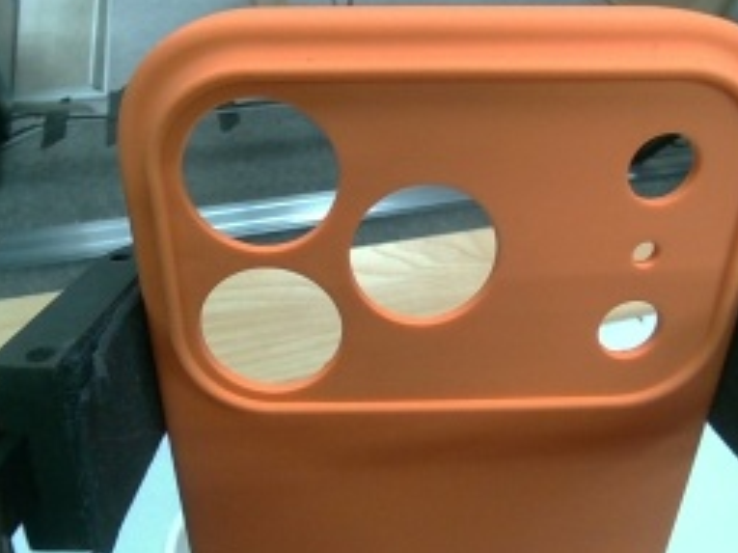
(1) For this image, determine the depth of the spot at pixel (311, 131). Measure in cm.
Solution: Approx. 151.2 centimetres.
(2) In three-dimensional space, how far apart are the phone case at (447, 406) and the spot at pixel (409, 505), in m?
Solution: Approx. 0.018 metres.
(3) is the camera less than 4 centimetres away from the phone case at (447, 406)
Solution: Nope.
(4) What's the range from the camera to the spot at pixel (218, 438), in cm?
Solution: Approx. 8.7 centimetres.
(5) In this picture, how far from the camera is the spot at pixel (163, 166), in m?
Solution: Approx. 0.070 metres.
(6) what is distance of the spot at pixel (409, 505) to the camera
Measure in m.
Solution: Approx. 0.092 metres.
